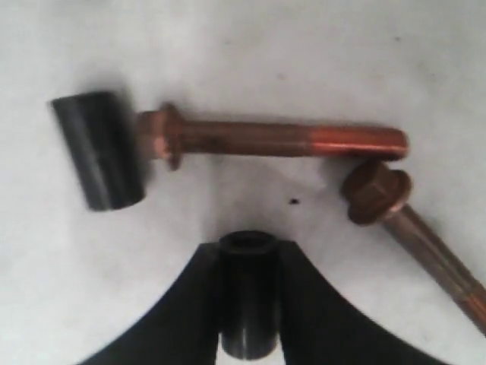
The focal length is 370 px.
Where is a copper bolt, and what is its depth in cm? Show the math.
Pixel: (168, 136)
Edge pixels: (138, 133), (392, 160)
Apparent span = √((392 − 138)² + (160 − 133)²) = 255 px
Physical span ≈ 7.3 cm
Depth = focal length × physical span ÷ apparent span = 370 × 7.3 ÷ 255 = 10.6 cm
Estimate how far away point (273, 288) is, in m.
0.106
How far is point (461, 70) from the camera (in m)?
0.108
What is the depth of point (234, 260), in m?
0.103
